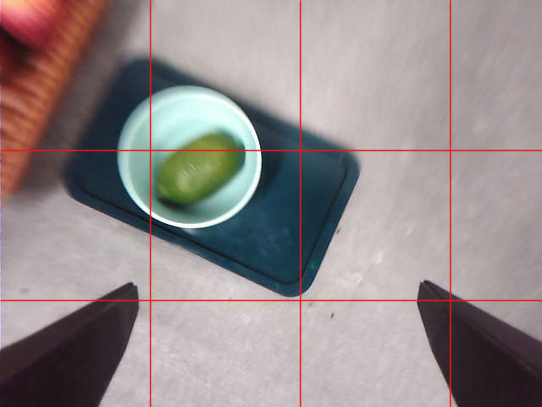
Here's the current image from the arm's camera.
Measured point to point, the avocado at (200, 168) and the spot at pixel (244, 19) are 18.5 centimeters apart.
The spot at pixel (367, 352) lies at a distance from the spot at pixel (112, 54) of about 39.7 centimeters.
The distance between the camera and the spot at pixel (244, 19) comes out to 41.0 centimeters.
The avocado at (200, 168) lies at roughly 33.4 centimeters from the camera.
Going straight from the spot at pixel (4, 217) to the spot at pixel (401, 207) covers 39.5 centimeters.
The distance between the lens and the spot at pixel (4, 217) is 37.1 centimeters.
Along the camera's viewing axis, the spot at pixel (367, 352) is 37.9 centimeters out.
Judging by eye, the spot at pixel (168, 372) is 36.5 centimeters from the camera.
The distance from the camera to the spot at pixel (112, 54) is 39.6 centimeters.
